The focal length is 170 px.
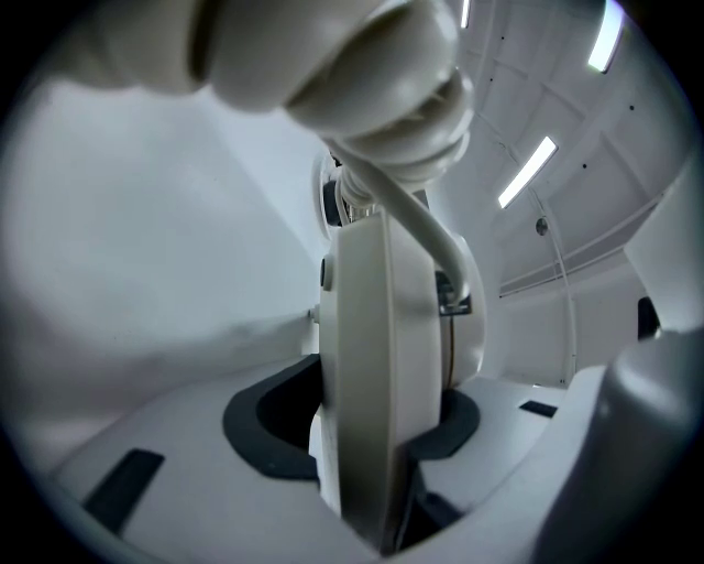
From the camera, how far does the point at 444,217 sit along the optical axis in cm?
318.6

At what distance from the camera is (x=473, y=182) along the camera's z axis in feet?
10.71

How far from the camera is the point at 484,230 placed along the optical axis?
9.769 ft

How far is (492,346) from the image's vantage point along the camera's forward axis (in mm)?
2448

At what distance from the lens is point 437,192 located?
3355 millimetres

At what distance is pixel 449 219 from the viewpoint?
10.367 ft

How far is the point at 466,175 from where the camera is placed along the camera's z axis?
333.6 centimetres
